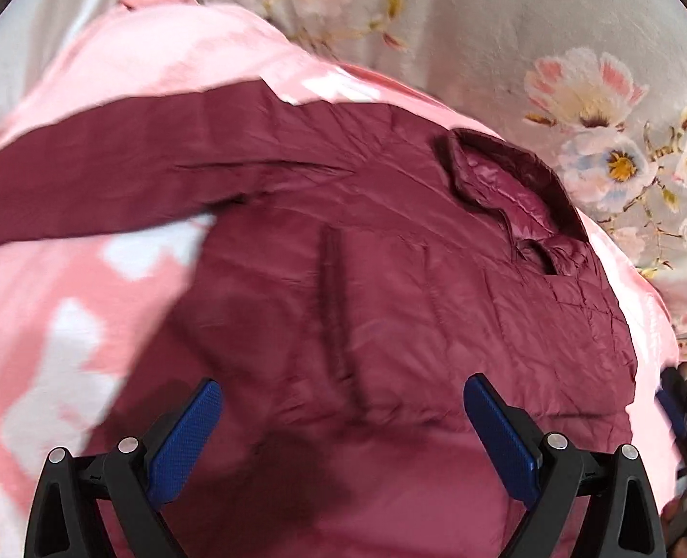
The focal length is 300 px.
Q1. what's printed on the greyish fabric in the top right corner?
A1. flowers

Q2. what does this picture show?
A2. it shows a partly folded maroon jacket lying on pink and white fabric, with a gripper's blue-padded fingers in front of it.

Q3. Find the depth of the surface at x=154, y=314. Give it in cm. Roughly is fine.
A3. around 15 cm

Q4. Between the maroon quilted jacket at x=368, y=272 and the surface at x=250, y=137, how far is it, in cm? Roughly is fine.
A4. around 14 cm

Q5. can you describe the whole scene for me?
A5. a maroon quilted jacket is laid out on pink and white patterned fabric, with one sleeve stretched out to the left and the other folded across its front. behind it there's a greyish fabric with printed flowers. black gripper fingers with blue pads reach in from the bottom of the view.

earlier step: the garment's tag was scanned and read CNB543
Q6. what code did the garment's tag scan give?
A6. the tag scan gave CNB543.

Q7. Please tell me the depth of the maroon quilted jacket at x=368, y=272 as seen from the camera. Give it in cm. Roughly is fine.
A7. around 20 cm

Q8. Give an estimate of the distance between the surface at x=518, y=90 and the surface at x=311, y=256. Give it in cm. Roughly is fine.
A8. around 42 cm

